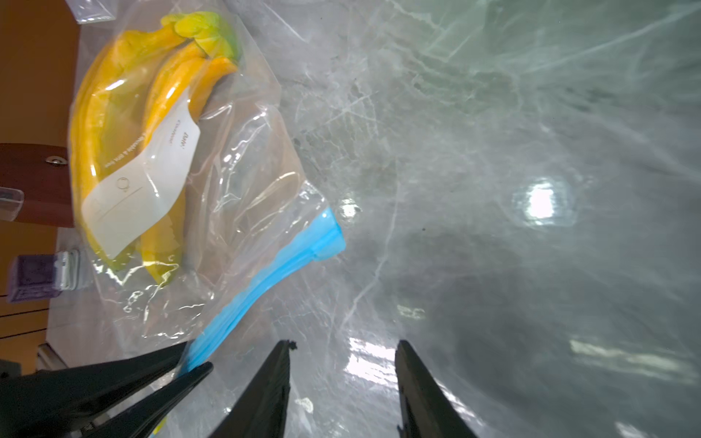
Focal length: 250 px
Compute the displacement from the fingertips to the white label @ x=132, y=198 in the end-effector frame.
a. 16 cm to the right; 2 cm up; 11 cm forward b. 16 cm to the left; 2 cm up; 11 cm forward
b
